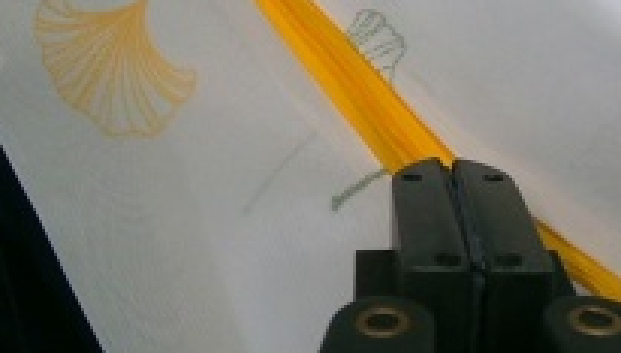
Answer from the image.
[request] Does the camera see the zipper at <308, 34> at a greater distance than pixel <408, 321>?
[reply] yes
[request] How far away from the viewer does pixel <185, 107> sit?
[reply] Estimated at 17.4 centimetres.
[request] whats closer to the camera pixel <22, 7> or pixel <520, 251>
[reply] It's pixel <520, 251>.
